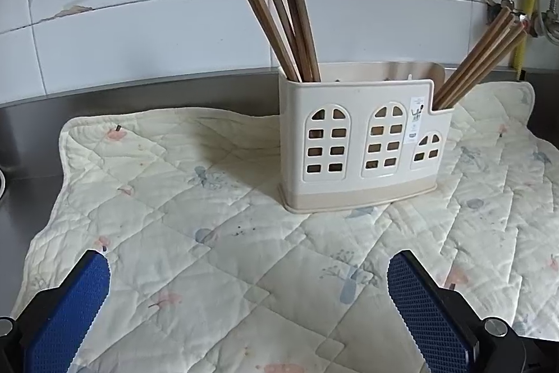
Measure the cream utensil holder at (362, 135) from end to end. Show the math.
Real size ≈ 15.6 cm
Endpoints: (363, 63), (370, 205)
Apparent size = √((370 - 363)² + (205 - 63)²) = 142 px
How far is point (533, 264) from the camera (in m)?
0.25
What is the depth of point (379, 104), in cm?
30.8
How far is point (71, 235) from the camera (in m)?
0.33
